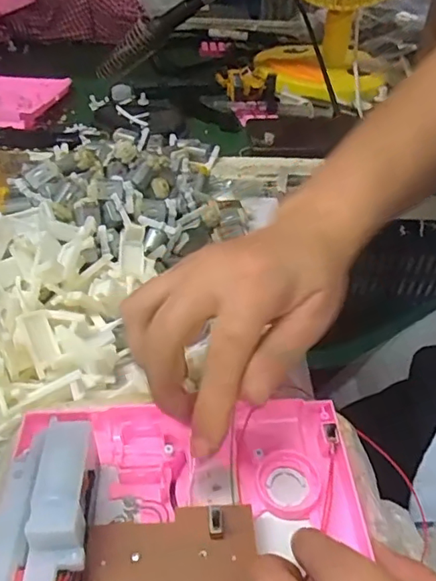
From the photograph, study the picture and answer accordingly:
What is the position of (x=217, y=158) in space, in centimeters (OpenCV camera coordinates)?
(-0.1, -13.6, 53.1)

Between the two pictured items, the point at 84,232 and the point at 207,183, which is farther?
the point at 207,183

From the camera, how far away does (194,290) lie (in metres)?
0.247

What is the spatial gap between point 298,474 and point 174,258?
0.201 metres

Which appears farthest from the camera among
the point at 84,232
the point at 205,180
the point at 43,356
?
the point at 205,180

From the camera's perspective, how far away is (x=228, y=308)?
0.236m

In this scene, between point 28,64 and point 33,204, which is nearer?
point 33,204

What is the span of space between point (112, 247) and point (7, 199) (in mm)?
97

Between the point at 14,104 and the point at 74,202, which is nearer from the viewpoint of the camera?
the point at 74,202

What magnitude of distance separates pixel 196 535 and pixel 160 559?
18 mm

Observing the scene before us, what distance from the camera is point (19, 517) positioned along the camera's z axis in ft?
0.725

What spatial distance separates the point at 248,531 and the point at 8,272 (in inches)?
8.97

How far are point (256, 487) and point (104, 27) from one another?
83.1 centimetres

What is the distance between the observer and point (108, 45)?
0.863 meters

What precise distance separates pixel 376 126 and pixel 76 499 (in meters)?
0.295

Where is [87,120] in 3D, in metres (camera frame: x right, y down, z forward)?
(-0.161, -0.210, 0.630)

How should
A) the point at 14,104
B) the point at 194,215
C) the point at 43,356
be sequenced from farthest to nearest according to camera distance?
the point at 14,104 → the point at 194,215 → the point at 43,356

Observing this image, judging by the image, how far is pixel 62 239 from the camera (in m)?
0.365

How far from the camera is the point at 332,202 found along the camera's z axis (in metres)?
0.304

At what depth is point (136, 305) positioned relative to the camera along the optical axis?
253 mm

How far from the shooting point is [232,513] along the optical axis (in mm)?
238

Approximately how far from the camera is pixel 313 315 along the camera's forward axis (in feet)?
0.818

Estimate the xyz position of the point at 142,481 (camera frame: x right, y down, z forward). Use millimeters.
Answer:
(-37, 94, 257)
